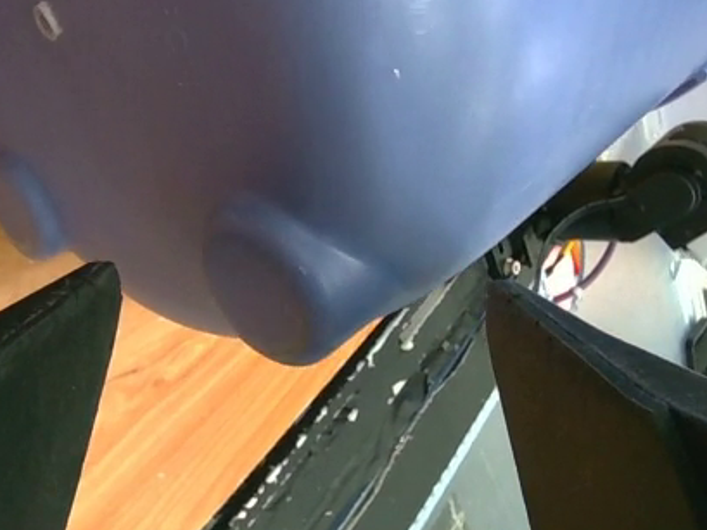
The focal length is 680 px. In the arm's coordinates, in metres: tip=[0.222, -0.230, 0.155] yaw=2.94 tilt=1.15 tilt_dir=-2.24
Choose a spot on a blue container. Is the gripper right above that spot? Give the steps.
Blue container: at (282, 38)
Spot straight below the gripper: (299, 283)
Offset right in the image: about -0.032 m
Offset up in the image: about 0.041 m
Image right, in the arm's axes = (cos(yaw), sin(yaw)) = (cos(2.94), sin(2.94)) = (-0.980, 0.200)
Image up, in the arm's axes = (-sin(yaw), cos(yaw)) = (-0.200, -0.980)
Move = offset right * image right + offset up * image up = -0.032 * (-0.980, 0.200) + 0.041 * (-0.200, -0.980) = (0.023, -0.047) m
Goal = tip + move = (0.222, -0.230) + (0.023, -0.047) = (0.245, -0.277) m
Distance to move = sqrt(0.023^2 + (-0.047)^2) = 0.052 m
Lined up (within 0.02 m)? 0.052 >= 0.02, so no
